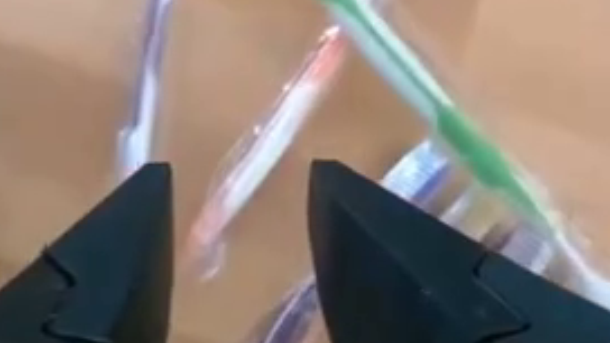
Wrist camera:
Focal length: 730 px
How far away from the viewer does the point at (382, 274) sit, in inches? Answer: 3.2 inches
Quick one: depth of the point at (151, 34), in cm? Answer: 26.4 centimetres
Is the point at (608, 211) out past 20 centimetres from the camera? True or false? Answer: True
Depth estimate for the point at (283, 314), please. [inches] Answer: 10.6 inches
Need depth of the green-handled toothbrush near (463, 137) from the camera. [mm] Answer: 283 millimetres
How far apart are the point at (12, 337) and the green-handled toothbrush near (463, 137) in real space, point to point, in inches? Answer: 9.4 inches
